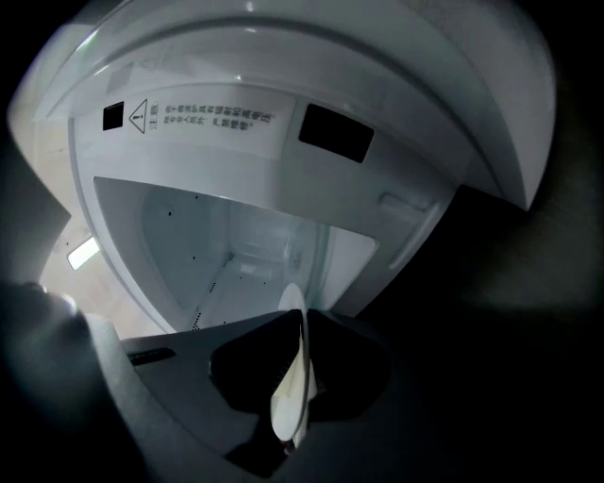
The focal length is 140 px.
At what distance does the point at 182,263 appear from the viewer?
0.199 metres

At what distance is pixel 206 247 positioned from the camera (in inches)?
10.40

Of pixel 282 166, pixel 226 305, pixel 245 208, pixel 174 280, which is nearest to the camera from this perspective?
pixel 282 166

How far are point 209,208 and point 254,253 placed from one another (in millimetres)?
192

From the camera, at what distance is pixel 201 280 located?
25.5 cm

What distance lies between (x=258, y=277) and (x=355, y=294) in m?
0.319

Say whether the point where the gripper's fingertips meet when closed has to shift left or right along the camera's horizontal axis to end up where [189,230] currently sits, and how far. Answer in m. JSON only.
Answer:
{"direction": "left", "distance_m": 0.189}

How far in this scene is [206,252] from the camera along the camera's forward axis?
26.7cm

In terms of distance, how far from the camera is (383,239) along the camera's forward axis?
61mm

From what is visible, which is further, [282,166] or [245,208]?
[245,208]

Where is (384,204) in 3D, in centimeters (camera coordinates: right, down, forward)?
(3.1, -1.4, 5.0)

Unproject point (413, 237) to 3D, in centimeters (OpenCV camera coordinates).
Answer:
(5.4, -0.2, 6.1)

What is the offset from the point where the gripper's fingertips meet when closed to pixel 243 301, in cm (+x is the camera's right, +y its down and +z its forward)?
(-13.2, 8.4, 18.6)

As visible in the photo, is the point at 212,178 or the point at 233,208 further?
the point at 233,208

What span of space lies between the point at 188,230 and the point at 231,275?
0.568 ft

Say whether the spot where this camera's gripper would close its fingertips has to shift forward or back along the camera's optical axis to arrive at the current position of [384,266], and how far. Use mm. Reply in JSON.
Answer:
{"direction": "back", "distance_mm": 33}

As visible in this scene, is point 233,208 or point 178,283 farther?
point 233,208

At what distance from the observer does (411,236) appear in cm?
6.0

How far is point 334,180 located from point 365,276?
5.9cm

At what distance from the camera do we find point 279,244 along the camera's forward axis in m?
0.400

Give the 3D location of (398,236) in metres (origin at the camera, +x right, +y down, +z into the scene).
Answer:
(0.044, -0.002, 0.060)

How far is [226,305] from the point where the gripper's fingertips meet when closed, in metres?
0.246

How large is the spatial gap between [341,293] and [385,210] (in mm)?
61

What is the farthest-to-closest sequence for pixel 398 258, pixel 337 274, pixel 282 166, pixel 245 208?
pixel 245 208, pixel 337 274, pixel 398 258, pixel 282 166

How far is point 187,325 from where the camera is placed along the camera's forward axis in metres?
0.181

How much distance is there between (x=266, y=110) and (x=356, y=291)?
0.101m

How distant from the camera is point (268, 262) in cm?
40.5
